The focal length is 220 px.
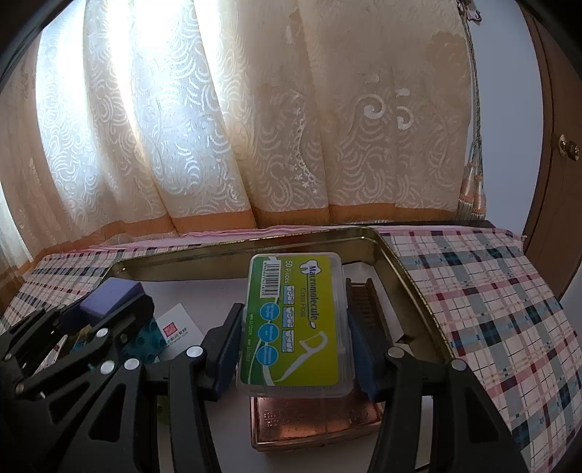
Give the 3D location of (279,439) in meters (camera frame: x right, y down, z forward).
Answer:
(-0.007, 0.099, 0.086)

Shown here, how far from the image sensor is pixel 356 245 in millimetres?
207

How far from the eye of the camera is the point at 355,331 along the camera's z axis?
9.2cm

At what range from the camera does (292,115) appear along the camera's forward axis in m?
0.218

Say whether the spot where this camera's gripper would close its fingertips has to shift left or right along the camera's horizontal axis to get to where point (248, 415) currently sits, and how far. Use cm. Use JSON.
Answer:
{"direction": "left", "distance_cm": 3.0}

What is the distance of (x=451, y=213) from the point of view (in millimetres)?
280

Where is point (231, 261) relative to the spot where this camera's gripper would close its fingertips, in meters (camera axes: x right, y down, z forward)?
(-0.062, -0.026, 0.085)

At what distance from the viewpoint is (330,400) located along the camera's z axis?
103mm

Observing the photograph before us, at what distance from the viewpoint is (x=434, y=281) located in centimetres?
19.7

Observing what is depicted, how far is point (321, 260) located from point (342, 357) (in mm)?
52

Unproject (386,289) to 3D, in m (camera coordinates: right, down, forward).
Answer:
(0.081, 0.033, 0.180)

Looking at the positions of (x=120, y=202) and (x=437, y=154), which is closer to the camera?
(x=437, y=154)

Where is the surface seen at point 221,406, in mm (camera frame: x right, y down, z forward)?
(-49, 105, 118)

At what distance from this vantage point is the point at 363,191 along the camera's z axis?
0.894ft

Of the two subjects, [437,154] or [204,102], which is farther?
[437,154]

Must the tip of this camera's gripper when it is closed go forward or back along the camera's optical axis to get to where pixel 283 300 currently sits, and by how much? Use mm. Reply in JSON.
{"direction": "back", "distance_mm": 23}

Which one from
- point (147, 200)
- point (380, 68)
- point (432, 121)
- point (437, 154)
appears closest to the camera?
point (380, 68)

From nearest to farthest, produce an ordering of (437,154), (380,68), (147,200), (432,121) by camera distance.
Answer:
(380,68)
(432,121)
(437,154)
(147,200)

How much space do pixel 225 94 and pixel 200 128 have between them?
51 millimetres

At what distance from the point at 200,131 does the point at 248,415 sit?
0.283m

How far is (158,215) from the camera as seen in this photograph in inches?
12.35

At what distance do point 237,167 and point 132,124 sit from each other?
0.598 ft

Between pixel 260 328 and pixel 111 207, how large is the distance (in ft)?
1.407

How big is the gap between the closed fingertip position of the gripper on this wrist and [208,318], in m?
0.098

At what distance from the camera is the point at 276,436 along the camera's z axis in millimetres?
88

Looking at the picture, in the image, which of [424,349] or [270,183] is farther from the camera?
[270,183]

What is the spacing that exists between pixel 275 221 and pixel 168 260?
154 mm
